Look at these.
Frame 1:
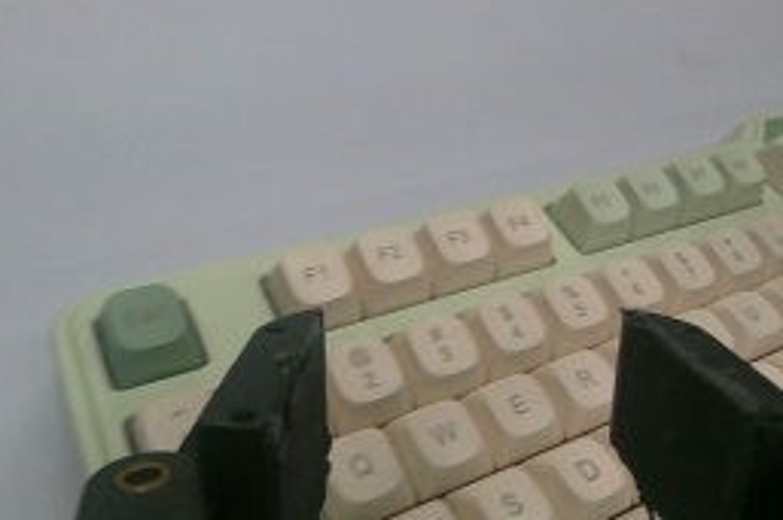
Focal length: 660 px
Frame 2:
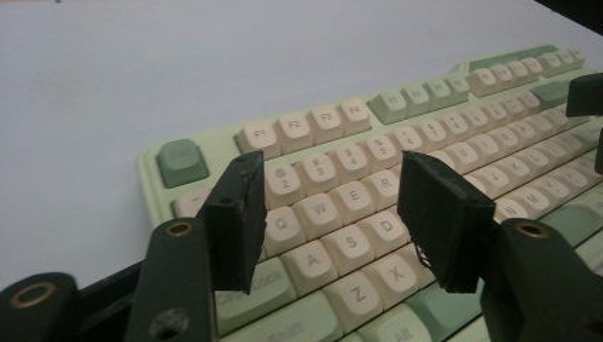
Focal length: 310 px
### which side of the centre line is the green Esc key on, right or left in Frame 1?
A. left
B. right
A.

